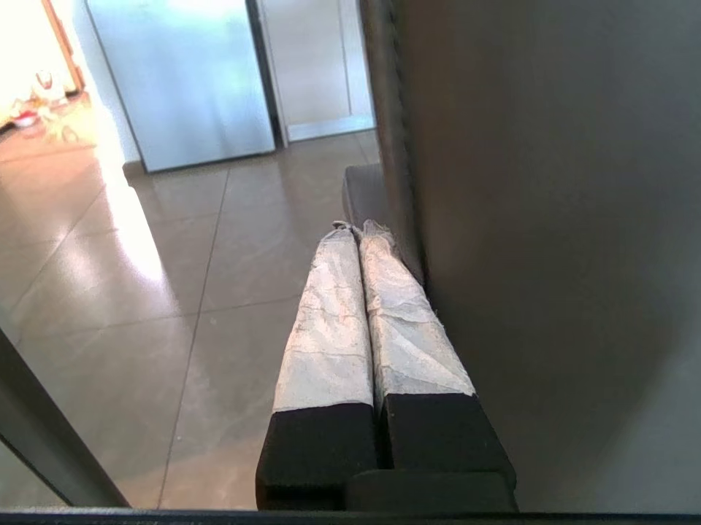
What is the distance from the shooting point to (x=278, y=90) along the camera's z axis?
2.106m

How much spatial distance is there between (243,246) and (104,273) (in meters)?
0.445

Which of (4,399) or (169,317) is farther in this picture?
(169,317)

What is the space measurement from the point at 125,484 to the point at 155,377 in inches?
10.40

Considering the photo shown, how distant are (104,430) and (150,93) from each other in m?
1.474

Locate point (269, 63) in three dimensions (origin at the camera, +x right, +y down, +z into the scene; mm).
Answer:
(-350, -860, 2038)

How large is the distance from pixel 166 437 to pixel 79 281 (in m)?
0.745

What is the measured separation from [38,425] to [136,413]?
23.38 inches

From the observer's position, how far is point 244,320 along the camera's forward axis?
1183mm

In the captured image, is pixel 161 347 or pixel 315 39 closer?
pixel 161 347

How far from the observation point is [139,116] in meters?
1.961

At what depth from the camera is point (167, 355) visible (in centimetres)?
110.5

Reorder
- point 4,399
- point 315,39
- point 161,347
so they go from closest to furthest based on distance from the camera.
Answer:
point 4,399 < point 161,347 < point 315,39

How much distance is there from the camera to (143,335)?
1174 mm

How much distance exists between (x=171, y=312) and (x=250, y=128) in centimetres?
112.9

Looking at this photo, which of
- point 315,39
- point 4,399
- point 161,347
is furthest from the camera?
point 315,39

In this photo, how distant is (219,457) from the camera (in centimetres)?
86.4

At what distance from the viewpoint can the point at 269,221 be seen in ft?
5.204

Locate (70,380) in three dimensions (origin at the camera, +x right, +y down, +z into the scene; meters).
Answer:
(-0.662, 0.279, 1.065)

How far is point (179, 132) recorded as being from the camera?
6.667 feet

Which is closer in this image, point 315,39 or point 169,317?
point 169,317

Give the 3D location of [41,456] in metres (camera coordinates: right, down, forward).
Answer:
(-0.302, 0.191, 0.436)

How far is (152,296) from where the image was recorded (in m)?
1.307
